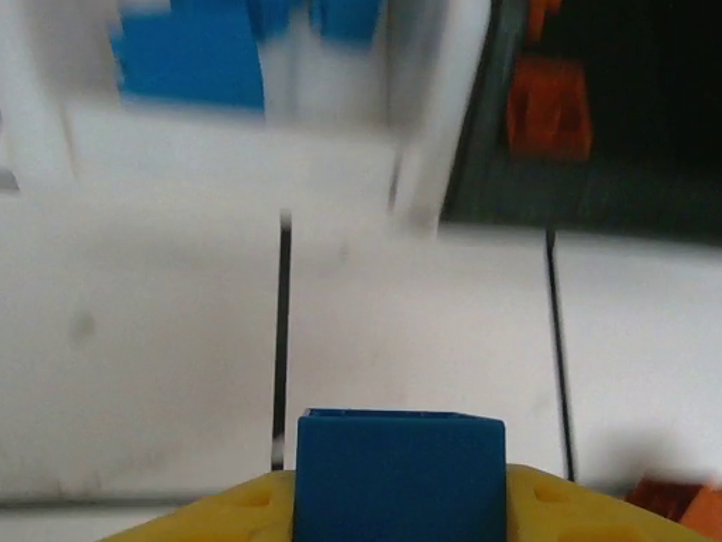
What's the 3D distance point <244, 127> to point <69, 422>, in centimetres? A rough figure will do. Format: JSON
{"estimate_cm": 10}
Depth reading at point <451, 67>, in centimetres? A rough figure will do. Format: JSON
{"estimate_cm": 15}
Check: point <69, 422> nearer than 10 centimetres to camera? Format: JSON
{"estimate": false}
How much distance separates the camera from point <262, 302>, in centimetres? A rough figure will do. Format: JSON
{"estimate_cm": 19}
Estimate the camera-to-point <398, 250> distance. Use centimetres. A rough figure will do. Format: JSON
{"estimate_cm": 20}
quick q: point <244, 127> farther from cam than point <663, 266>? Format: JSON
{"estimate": false}
